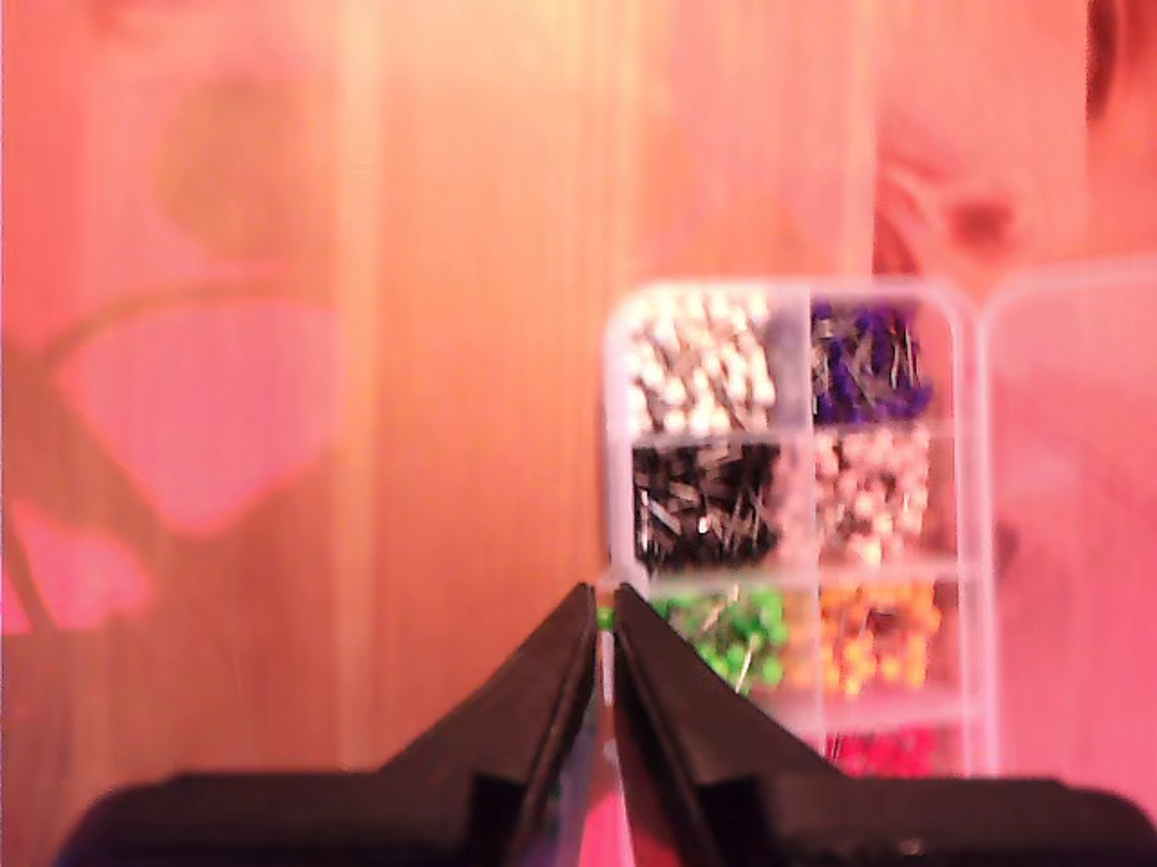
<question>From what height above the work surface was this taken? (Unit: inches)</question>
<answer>Approximately 5.8 inches</answer>
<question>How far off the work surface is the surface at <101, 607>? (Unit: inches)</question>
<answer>Approximately 0.0 inches</answer>
